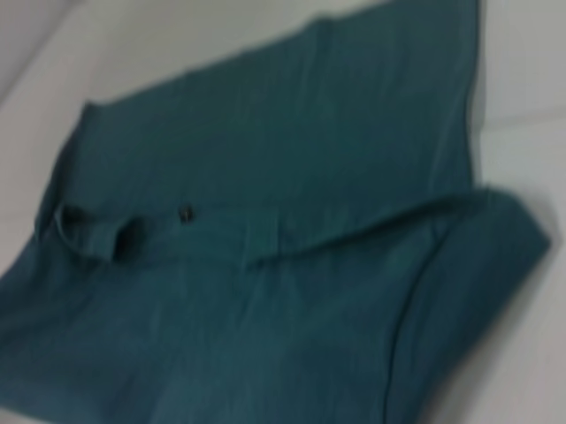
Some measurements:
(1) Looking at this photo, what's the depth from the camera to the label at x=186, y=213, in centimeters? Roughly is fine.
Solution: roughly 49 centimeters
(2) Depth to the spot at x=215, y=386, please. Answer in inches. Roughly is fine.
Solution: roughly 14 inches
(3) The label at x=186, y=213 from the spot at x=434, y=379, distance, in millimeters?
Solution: roughly 281 millimeters
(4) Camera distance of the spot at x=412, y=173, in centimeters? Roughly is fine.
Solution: roughly 38 centimeters
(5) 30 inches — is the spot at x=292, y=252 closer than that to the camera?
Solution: yes
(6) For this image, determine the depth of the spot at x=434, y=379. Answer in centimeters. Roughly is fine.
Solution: roughly 29 centimeters
